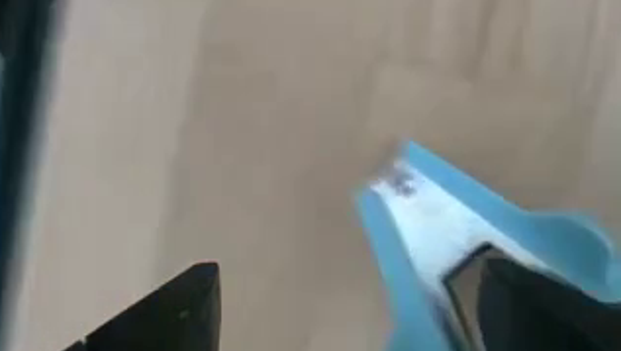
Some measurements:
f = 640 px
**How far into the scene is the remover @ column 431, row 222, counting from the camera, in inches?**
I'd estimate 5.2in.

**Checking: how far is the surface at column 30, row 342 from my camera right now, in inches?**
It's 7.3in away.

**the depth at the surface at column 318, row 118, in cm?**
Somewhere near 15.3cm.

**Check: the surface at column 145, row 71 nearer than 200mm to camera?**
Yes

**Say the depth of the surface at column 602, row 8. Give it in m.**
0.132m from the camera.

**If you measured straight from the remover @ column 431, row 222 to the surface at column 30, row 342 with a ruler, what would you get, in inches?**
Looks like 5.0in.

